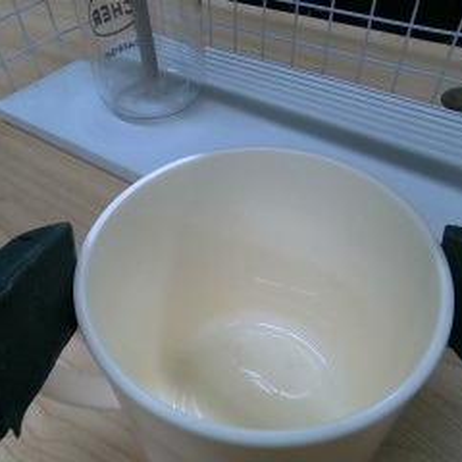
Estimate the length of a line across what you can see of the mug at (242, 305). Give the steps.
Real span ≈ 7.5 cm
Edge pixels: (76, 305), (451, 305)
Span in the image = 451 − 76 = 375 px
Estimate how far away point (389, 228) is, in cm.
10.2
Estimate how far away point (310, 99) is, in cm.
27.1
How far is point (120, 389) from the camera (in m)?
0.071
